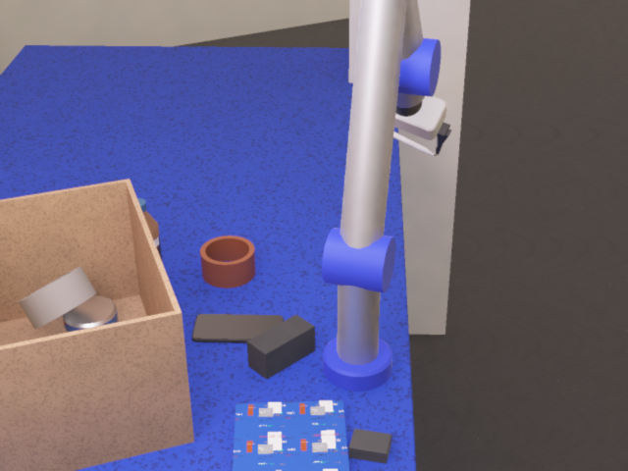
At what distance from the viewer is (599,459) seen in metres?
2.401

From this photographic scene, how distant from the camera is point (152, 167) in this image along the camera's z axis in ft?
6.756

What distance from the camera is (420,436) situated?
8.126 ft

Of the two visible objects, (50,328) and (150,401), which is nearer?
(150,401)

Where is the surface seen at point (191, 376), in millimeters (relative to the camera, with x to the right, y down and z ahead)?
(-184, 212, 1481)

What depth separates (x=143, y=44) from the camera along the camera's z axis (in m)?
4.751

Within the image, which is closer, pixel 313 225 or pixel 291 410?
pixel 291 410

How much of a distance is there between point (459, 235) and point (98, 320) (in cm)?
194.5

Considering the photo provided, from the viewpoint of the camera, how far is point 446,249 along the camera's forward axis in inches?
105.27

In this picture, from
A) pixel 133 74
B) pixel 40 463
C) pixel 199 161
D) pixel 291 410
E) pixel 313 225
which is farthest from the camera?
pixel 133 74

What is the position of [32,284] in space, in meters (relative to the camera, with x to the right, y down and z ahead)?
(-0.451, 0.078, 1.580)

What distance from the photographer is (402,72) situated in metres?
1.334

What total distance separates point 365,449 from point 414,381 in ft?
4.466

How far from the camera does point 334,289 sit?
167.0 cm

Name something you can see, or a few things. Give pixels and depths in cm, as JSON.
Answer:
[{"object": "block", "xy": [370, 445], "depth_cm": 132.1}]

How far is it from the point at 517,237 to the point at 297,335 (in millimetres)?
1930

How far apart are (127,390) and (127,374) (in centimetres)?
2.6

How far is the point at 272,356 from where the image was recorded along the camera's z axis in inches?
57.42
